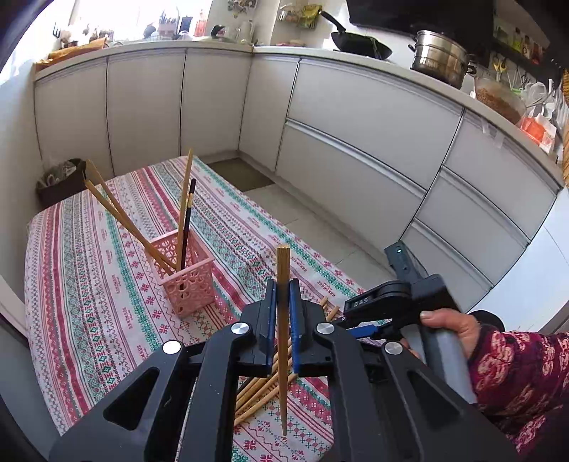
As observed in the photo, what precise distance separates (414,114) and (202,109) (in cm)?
101.7

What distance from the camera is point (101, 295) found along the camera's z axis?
0.258 meters

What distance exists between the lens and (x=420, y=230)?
68.1cm

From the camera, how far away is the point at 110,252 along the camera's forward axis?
322 millimetres

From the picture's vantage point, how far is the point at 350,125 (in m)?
0.748

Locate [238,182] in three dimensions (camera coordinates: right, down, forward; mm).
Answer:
(-258, -281, 1188)

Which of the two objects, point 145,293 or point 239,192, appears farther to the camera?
point 239,192

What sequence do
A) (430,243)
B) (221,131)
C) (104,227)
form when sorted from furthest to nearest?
(221,131), (430,243), (104,227)

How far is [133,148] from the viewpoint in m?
0.853

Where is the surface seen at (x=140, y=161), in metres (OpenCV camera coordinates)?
(-0.757, -0.376, 0.928)

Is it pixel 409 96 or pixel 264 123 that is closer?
pixel 409 96

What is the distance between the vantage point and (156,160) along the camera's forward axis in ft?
3.280

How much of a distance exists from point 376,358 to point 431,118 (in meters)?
0.747

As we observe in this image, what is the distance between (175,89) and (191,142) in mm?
344

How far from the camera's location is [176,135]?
0.998 m

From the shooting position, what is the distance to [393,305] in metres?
0.197

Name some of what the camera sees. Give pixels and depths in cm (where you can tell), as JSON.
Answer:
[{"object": "single wooden chopstick", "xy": [283, 267], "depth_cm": 10.8}, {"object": "wok", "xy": [359, 41]}, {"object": "dark bin", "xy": [63, 184]}, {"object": "steel pot", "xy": [441, 57]}, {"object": "pink lattice basket", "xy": [189, 281], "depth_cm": 24.6}, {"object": "patterned tablecloth", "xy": [107, 284], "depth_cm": 27.4}]

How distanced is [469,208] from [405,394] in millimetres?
744
